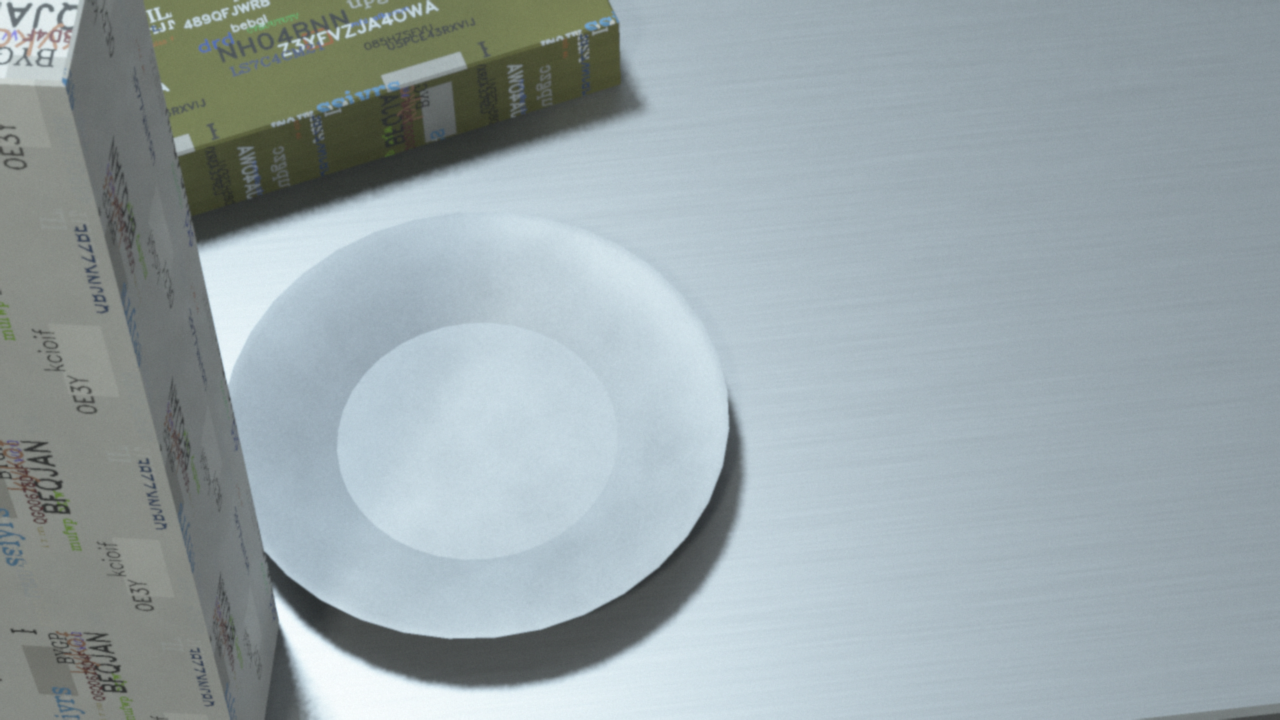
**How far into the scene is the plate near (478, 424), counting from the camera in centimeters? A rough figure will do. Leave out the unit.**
91

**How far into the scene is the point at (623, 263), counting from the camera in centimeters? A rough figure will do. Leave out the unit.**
93

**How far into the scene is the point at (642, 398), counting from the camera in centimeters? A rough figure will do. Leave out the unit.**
91

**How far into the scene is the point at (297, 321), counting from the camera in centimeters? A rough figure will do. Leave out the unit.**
92

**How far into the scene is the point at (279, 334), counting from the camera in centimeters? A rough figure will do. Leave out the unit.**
92

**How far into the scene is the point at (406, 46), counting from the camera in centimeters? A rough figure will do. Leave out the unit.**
96

